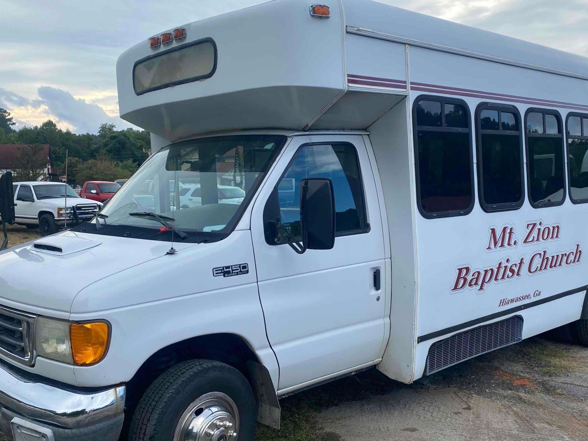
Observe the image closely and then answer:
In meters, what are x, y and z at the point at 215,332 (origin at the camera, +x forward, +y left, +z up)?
(3.53, 0.46, -0.66)

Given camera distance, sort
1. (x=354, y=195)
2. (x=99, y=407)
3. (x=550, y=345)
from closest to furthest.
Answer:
(x=99, y=407)
(x=354, y=195)
(x=550, y=345)

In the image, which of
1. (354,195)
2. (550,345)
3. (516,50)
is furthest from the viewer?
(550,345)

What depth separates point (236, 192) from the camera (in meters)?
3.92

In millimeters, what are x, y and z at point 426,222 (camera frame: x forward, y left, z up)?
(4485, -995, -12)

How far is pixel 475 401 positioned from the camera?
17.0ft

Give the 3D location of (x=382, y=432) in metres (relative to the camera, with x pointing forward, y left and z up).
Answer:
(4.57, -0.69, -1.65)

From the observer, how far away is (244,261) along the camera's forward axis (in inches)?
145

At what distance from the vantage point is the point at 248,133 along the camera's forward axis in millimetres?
4273

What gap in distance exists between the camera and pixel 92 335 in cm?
310

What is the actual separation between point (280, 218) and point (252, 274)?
1.37 feet

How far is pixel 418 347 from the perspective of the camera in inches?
177

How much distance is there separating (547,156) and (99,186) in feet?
70.6

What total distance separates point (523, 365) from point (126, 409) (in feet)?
14.2

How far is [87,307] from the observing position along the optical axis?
3082 millimetres

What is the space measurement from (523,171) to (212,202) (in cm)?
300

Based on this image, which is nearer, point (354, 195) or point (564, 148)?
point (354, 195)

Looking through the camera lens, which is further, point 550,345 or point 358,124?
point 550,345

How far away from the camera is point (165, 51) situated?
4.47 meters

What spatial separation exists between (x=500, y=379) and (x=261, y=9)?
410 centimetres

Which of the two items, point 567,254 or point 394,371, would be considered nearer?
point 394,371

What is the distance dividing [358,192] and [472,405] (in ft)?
7.29

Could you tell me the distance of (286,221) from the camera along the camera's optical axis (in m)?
3.92
